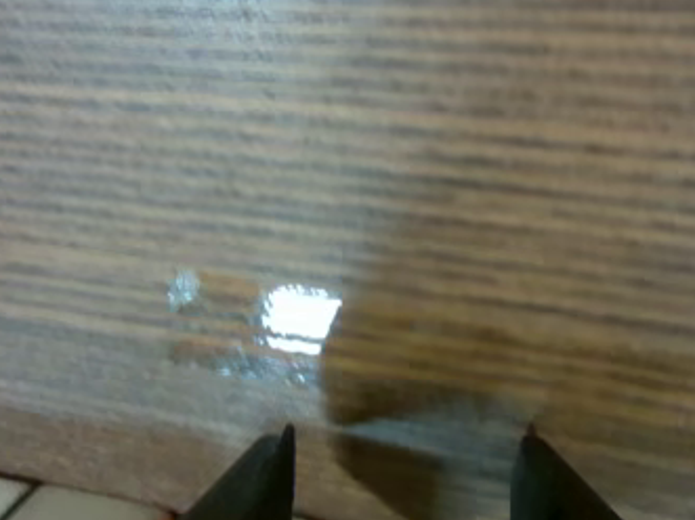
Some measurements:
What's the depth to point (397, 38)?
0.076 m or so.
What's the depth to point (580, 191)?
0.077 m or so.
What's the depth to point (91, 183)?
0.101 m or so.
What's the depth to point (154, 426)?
0.120 m or so.
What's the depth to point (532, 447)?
0.087 m or so.
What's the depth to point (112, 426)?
0.124 m or so.
